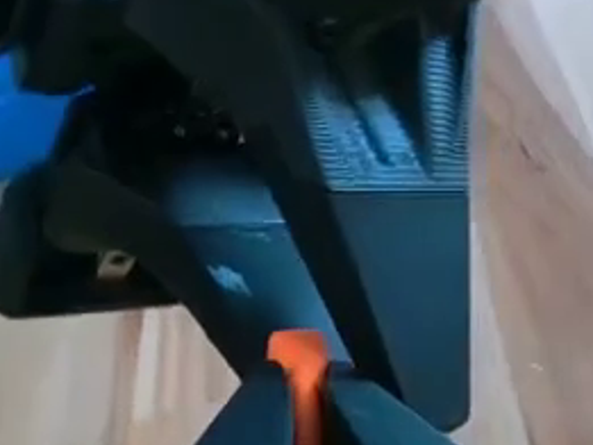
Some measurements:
1. From where the camera stands, is the spot at (276, 309) or the spot at (376, 439) closer?
The spot at (376, 439).
2. The spot at (507, 409) closer than the spot at (214, 316)?
No.
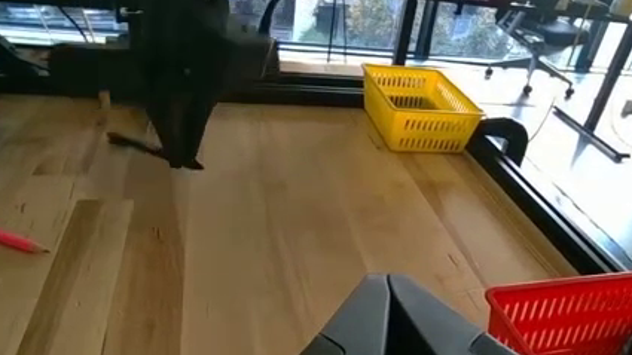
3. From where the camera stands, is the spot at (430, 158) or the spot at (439, 48) closer?
The spot at (430, 158).
4. The spot at (549, 33) closer than the spot at (347, 155)?
No.
